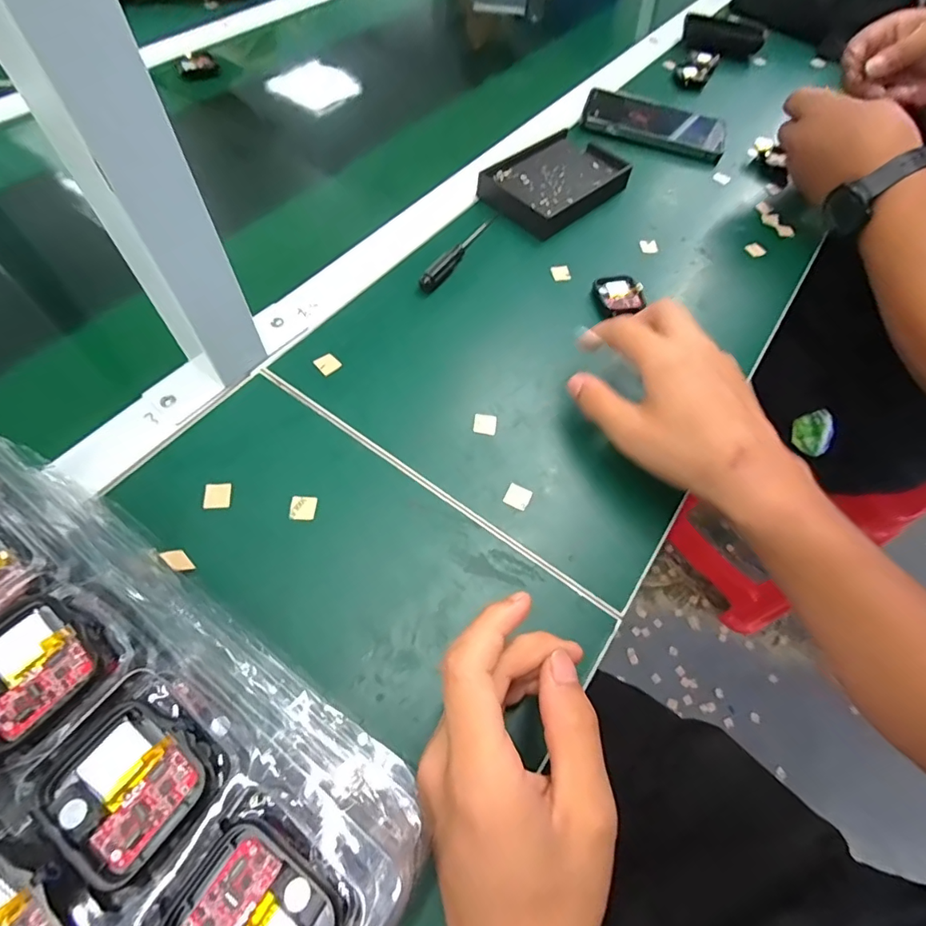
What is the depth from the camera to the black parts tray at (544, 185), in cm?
48.8
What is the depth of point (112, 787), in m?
0.145
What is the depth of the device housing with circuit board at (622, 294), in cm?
41.8
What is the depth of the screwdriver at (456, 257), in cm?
43.4
